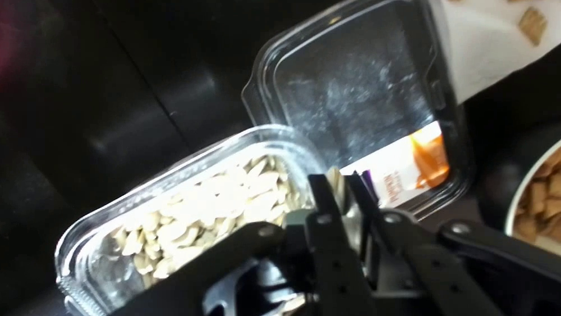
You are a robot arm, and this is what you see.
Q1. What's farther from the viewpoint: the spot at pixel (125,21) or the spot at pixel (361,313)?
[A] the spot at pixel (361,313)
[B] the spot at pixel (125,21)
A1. [B] the spot at pixel (125,21)

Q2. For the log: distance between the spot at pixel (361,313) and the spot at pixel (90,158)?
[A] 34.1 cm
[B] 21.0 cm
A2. [B] 21.0 cm

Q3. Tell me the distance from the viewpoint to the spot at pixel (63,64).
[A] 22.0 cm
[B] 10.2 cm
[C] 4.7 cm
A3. [A] 22.0 cm

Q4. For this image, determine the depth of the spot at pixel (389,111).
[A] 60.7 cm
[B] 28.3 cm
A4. [B] 28.3 cm

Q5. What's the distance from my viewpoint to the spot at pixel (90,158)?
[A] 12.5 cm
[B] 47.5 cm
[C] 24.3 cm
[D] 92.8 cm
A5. [C] 24.3 cm

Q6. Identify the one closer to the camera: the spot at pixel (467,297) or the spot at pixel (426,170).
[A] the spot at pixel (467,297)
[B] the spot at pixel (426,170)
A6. [A] the spot at pixel (467,297)

